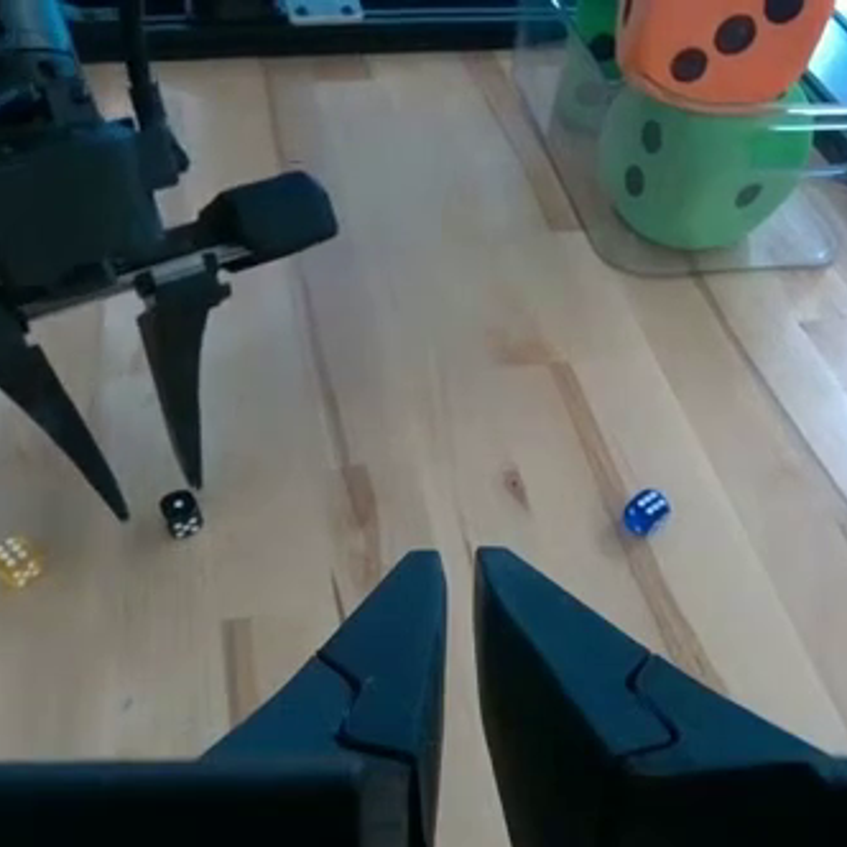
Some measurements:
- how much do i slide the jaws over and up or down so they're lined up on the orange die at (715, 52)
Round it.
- 13 cm right and 10 cm up, then it's aligned.
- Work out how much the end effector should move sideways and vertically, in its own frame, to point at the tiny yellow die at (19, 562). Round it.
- To line the gripper up with the tiny yellow die at (19, 562) in its own frame, it should move 15 cm left and 9 cm down.
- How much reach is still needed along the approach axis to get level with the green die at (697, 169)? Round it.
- 35 cm in the pointing direction.
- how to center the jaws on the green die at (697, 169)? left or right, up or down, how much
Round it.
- 14 cm right and 4 cm up.
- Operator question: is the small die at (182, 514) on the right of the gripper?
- no
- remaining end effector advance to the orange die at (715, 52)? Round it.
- Roughly 32 cm ahead of the tips.
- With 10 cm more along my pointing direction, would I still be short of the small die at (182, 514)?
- yes
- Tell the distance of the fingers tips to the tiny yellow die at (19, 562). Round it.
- About 26 cm.
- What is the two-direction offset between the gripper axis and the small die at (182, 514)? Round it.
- To line the gripper up with the small die at (182, 514) in its own frame, it should move 9 cm left and 8 cm down.
